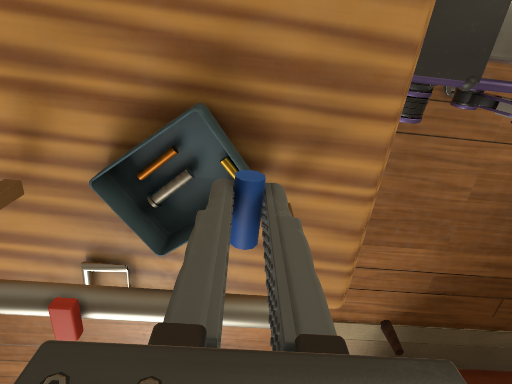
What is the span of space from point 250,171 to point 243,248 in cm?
4.2

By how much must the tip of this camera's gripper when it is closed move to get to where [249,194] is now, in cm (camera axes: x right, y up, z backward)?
(0.1, 0.0, 1.8)

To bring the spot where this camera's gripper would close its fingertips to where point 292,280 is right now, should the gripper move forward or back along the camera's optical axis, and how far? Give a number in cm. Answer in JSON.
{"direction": "back", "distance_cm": 7.4}

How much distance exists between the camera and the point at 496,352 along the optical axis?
183.0 centimetres

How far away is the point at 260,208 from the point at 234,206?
0.014 meters

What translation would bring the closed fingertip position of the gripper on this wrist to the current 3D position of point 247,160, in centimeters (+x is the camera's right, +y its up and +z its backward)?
(-0.6, 4.2, -22.5)

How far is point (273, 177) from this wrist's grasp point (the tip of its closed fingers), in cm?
23.8

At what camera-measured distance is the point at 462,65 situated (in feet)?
2.027

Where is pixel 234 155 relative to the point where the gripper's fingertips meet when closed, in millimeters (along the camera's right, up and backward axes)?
(-20, 44, -186)

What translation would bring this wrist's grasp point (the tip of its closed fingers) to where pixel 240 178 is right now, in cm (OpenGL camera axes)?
(-0.3, 0.8, 1.8)

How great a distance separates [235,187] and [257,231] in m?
0.028

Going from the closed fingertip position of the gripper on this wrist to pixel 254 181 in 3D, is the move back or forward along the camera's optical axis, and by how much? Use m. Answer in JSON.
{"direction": "back", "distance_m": 0.020}

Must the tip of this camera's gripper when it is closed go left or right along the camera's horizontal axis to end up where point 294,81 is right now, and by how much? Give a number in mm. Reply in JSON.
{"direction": "right", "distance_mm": 49}

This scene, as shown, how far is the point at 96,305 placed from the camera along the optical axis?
215mm

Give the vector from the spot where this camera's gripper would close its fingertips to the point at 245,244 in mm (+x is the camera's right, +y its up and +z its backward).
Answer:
(-1, -27, 5)

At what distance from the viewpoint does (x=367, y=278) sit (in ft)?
5.208

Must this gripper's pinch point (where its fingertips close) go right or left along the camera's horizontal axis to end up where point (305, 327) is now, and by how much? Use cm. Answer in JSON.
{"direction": "right", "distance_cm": 1.7}

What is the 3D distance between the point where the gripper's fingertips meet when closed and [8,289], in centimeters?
18.8

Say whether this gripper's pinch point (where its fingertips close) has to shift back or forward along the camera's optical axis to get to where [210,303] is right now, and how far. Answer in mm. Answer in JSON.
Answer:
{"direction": "back", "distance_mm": 85}

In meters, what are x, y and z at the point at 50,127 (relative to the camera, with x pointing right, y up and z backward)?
(-0.249, 0.078, -0.369)
